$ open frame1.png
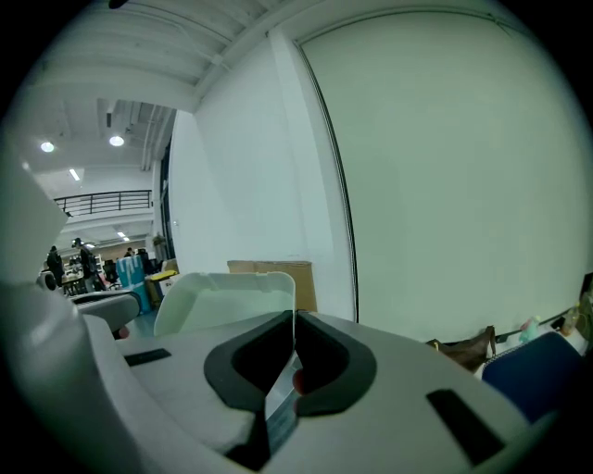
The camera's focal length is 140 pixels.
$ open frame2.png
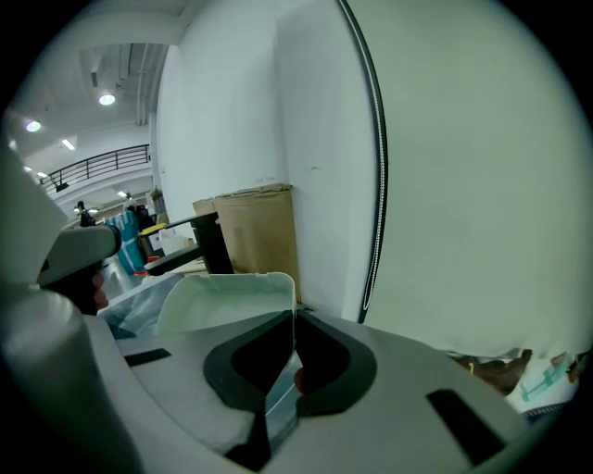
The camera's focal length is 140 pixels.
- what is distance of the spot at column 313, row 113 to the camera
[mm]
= 145
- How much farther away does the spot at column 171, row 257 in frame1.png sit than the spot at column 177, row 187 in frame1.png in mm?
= 1694
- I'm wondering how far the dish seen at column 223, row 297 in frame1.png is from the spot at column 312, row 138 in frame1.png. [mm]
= 537
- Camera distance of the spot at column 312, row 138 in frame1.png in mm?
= 437
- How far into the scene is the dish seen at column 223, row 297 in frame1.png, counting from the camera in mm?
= 140
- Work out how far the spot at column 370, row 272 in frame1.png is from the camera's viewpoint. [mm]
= 579
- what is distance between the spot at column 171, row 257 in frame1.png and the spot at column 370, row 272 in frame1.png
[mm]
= 4627
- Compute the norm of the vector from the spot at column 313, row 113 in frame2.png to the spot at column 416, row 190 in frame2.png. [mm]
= 276
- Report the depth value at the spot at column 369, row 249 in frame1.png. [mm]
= 574
